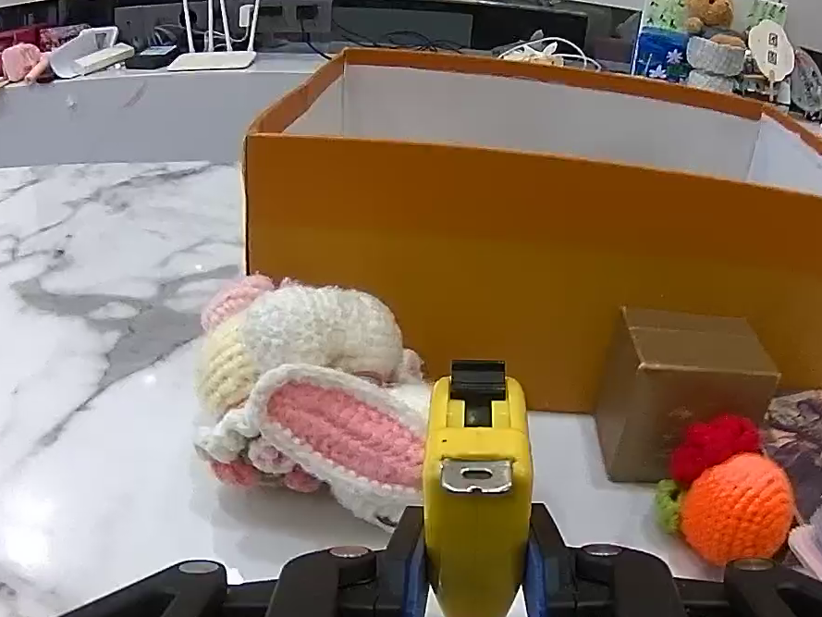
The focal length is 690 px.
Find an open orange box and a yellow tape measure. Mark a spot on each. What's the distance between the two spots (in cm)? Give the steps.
Open orange box: pixel (569, 239), depth ≈ 26.1 cm
Yellow tape measure: pixel (476, 497), depth ≈ 11.7 cm
Gap in the image plane ≈ 7.7 cm
Depth gap = 26.1 − 11.7 = 14.4 cm
Total distance = √(gap in the image plane² + depth gap²) = √(7.7² + 14.4²) = 16.3 cm
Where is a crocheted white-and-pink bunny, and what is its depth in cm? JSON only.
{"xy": [311, 387], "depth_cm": 20.1}
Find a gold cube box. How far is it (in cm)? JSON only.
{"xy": [679, 401], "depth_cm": 25.1}
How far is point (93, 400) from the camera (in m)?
0.280
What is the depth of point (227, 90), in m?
1.378
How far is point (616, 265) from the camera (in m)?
0.267
